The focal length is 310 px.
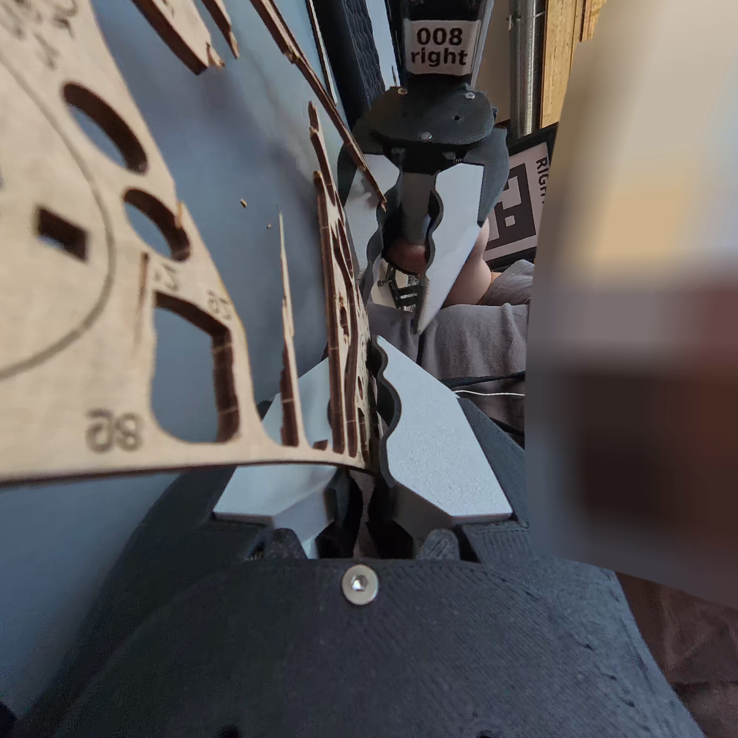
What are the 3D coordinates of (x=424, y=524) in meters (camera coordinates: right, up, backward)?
(0.012, -0.034, -0.068)

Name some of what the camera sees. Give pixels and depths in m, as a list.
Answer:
- blue-grey table [207, 132]: 0.106 m
- thin wooden parts sheet [60, 319]: 0.026 m

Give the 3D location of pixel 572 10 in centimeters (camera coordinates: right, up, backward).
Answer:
(280.0, 493.4, -426.7)

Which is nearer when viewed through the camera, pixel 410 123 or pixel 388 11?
pixel 410 123

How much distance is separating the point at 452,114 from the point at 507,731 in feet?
0.795

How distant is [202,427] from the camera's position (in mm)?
91

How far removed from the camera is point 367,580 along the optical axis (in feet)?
0.170

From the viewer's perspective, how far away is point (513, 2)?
444.4cm

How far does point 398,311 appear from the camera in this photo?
334 mm

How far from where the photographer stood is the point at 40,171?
2.5 centimetres

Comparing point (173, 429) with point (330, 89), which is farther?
point (330, 89)

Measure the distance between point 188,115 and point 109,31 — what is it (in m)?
0.022

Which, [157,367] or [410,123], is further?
[410,123]

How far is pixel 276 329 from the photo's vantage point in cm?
13.2

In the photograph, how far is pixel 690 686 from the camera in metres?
0.191

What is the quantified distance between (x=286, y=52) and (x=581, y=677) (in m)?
0.190

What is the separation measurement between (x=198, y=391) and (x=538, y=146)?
0.837 metres

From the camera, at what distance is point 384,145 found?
184 mm
